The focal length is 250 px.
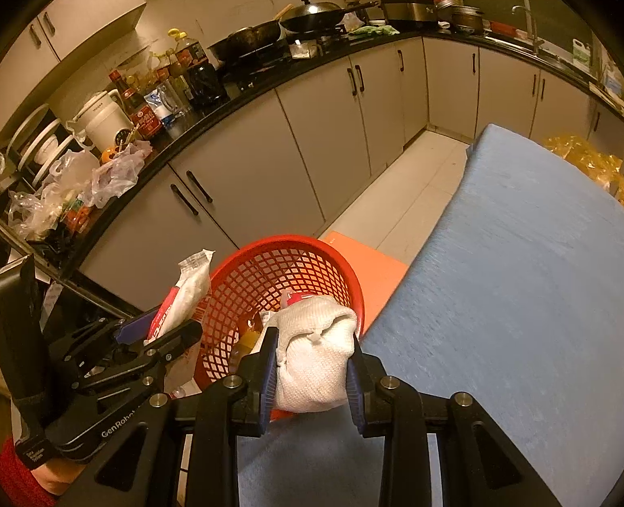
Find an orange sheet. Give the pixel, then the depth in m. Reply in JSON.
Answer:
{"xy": [377, 266], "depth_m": 0.447}

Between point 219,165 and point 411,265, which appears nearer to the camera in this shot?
point 411,265

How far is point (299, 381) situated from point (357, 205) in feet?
4.096

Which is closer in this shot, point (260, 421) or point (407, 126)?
point (260, 421)

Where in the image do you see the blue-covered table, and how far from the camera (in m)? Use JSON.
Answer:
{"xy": [514, 275], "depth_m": 0.198}

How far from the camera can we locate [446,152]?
1.340m

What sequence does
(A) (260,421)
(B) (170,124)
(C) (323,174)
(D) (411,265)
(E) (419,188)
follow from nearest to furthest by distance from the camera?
(A) (260,421)
(D) (411,265)
(B) (170,124)
(C) (323,174)
(E) (419,188)

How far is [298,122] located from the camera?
0.771 m

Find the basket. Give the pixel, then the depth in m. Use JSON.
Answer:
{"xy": [246, 290], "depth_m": 0.334}

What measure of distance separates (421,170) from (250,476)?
1.517 meters

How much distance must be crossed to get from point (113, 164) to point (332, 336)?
0.645 m

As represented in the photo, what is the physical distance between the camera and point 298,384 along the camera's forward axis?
0.286 feet

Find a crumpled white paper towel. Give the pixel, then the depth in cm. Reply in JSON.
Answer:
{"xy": [312, 355], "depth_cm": 8.9}

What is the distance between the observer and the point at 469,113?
115.6 centimetres

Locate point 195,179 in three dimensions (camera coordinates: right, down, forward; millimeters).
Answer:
(-319, -209, 608)

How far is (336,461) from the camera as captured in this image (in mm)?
153

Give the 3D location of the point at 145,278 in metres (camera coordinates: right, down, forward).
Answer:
(-0.508, 0.070, 0.633)

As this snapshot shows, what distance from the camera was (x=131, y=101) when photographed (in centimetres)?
47.3

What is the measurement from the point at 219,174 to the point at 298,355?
2.282 feet

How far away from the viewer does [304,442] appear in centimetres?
16.9

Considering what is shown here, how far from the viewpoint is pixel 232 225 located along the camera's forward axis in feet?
2.621
